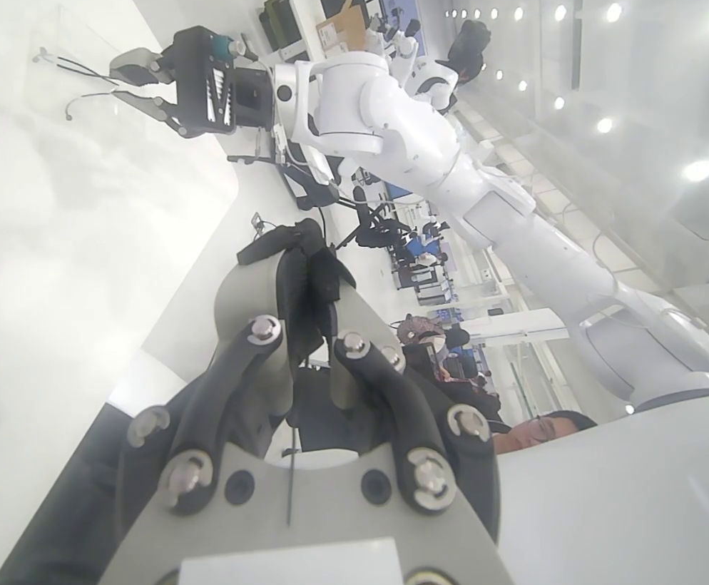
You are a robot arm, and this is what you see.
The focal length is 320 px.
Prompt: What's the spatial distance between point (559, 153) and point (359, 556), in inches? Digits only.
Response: 259.0

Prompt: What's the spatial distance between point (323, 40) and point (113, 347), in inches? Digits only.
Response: 81.0

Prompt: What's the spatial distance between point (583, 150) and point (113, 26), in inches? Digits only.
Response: 242.5

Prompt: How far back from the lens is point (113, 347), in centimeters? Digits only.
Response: 29.2

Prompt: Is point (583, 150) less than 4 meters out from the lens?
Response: no

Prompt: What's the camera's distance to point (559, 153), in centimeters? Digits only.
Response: 531.2

